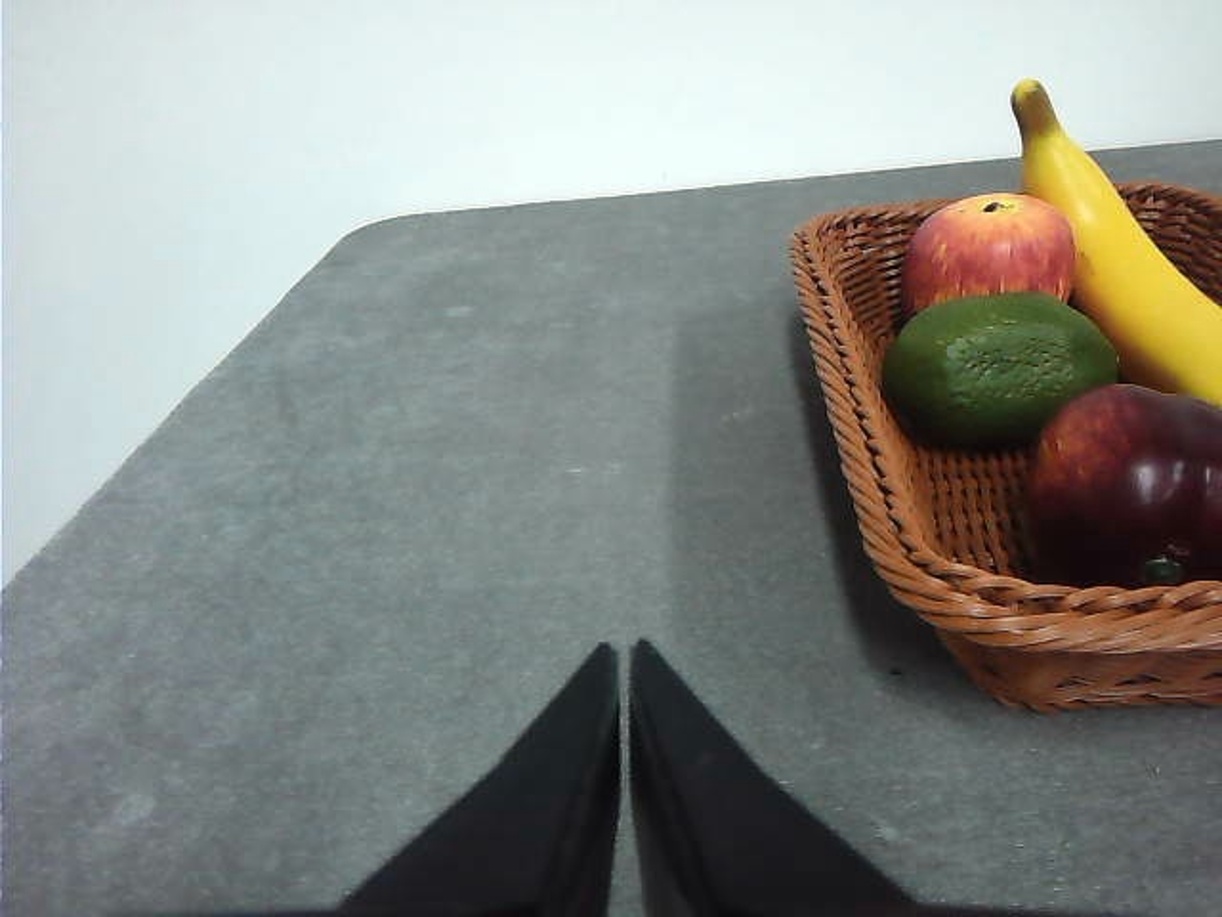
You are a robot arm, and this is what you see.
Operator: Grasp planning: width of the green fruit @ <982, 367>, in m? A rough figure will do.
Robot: Roughly 0.06 m
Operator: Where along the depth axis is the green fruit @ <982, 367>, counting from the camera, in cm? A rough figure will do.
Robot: Roughly 31 cm
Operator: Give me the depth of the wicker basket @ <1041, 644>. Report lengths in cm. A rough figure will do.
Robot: Roughly 20 cm
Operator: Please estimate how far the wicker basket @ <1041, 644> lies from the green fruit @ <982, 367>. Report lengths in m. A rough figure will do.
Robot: Roughly 0.14 m
